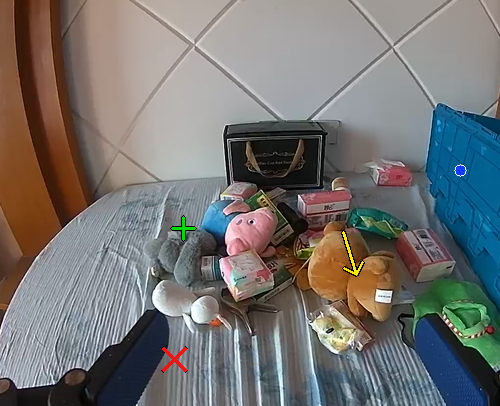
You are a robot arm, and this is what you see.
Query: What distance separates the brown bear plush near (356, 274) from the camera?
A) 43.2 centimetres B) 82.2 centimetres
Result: A) 43.2 centimetres
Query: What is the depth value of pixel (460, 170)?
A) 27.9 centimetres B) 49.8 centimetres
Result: B) 49.8 centimetres
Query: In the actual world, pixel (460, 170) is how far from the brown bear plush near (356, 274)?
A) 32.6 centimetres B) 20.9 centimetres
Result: A) 32.6 centimetres
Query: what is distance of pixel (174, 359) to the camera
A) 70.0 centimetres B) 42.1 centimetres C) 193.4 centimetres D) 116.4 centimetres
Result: B) 42.1 centimetres
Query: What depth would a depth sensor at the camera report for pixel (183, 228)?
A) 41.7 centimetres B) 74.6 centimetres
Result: B) 74.6 centimetres
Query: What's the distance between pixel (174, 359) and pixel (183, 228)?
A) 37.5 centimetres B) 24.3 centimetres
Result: A) 37.5 centimetres
